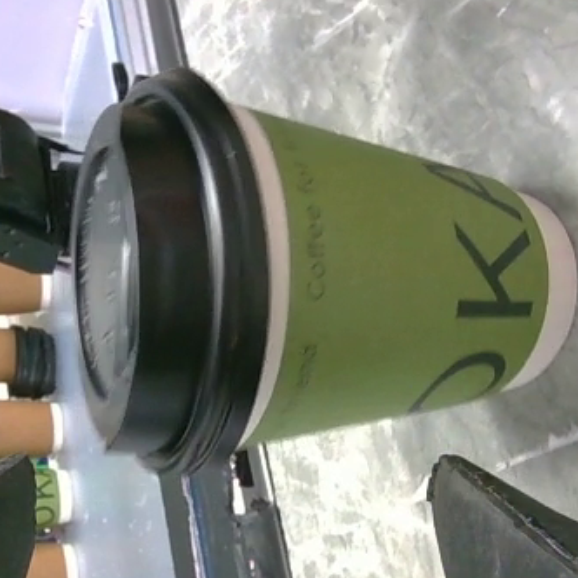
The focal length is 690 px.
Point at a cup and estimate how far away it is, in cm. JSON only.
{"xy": [317, 282], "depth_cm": 13.0}
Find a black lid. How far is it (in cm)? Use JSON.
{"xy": [169, 253], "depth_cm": 12.0}
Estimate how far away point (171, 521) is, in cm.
46.9
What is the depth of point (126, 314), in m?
0.130
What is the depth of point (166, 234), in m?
0.121
